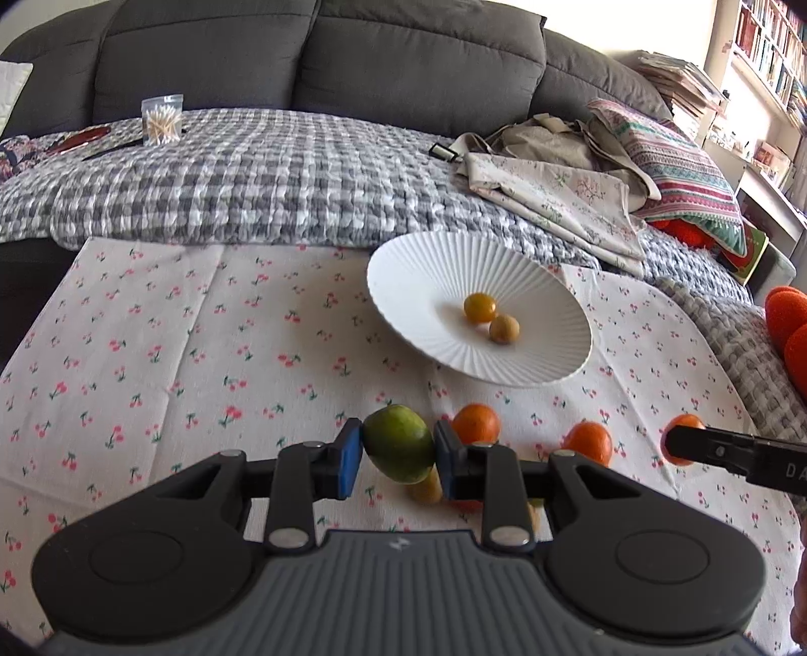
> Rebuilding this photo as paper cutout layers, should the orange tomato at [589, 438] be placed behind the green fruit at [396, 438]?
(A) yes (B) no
A
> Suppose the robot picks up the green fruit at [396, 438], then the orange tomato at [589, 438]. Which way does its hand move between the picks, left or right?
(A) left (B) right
B
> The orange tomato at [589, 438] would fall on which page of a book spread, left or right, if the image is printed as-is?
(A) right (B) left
A
